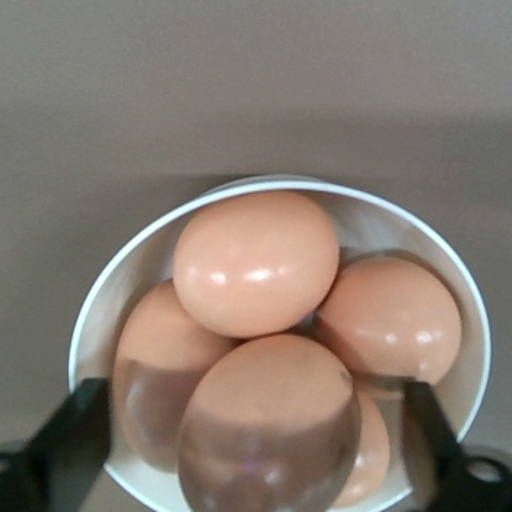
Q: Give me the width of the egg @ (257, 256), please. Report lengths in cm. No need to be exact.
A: 5 centimetres
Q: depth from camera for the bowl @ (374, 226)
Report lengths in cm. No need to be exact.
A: 17 centimetres
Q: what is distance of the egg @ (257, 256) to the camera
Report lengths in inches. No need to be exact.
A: 6 inches
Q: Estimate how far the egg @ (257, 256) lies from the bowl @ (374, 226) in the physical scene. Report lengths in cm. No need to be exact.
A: 4 centimetres
